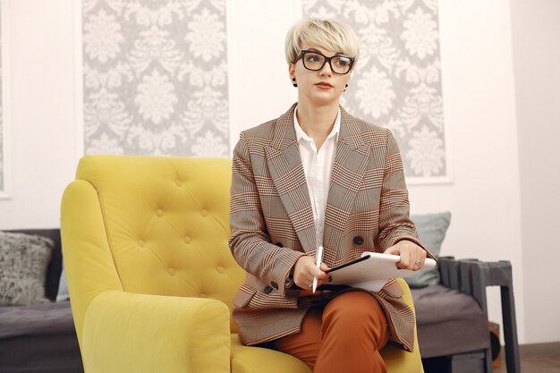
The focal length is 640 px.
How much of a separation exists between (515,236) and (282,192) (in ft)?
7.87

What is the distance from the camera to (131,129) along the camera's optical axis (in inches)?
134

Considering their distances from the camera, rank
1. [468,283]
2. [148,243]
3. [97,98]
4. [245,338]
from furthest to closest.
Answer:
[97,98] → [468,283] → [148,243] → [245,338]

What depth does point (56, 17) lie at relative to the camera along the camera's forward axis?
11.0ft

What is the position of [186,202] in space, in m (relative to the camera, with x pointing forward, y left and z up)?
(2.11, 0.31, -0.05)

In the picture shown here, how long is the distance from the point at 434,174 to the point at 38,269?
2148 mm

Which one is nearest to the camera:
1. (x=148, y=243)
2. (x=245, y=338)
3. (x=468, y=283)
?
(x=245, y=338)

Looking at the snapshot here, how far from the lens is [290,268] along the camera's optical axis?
4.98 feet

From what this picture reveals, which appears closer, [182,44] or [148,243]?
[148,243]

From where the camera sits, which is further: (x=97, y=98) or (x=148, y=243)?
(x=97, y=98)

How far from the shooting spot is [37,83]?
10.9 feet

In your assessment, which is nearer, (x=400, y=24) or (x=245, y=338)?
(x=245, y=338)

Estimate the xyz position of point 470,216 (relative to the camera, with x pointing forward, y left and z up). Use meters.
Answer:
(3.63, -1.08, -0.17)

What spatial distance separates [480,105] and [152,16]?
6.26 feet

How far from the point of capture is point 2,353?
2.42 metres

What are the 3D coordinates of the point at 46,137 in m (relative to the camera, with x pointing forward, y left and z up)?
(3.30, 1.20, 0.25)

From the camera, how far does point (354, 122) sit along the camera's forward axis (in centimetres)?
182

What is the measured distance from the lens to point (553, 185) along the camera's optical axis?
367cm

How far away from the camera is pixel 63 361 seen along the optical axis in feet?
8.05

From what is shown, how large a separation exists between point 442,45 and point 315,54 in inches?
85.4

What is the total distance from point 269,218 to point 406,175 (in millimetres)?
2028

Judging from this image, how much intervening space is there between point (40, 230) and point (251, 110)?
125 centimetres

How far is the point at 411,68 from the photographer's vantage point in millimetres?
3631
